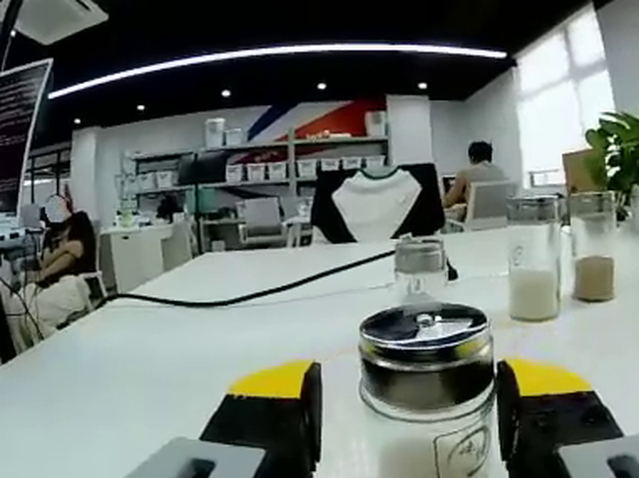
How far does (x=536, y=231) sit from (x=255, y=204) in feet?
14.812

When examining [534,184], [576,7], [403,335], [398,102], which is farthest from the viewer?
[398,102]

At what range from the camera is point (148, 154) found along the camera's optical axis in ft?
16.661

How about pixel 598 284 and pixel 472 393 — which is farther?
pixel 598 284

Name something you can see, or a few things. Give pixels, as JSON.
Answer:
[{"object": "seasoning bottle", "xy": [429, 433]}, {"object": "black cable", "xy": [250, 298]}]

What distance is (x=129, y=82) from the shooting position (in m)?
4.251

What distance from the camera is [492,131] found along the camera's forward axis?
4.349m

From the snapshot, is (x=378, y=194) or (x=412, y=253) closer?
(x=412, y=253)

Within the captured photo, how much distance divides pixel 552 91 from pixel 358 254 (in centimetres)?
344.9

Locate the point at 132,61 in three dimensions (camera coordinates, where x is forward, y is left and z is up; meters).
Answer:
(3.642, 2.565, 2.113)

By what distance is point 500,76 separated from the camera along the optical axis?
3.898m

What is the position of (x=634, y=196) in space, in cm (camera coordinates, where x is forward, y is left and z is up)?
(60.4, -77.0, 9.3)

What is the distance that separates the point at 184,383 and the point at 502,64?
4.889 metres

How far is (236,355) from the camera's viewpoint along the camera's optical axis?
1.009 ft

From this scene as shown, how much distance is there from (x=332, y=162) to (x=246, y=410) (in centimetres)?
506.3

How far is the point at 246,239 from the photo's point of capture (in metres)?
4.347

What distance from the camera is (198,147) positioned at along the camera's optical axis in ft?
16.980

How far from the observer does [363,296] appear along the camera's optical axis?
0.467 m
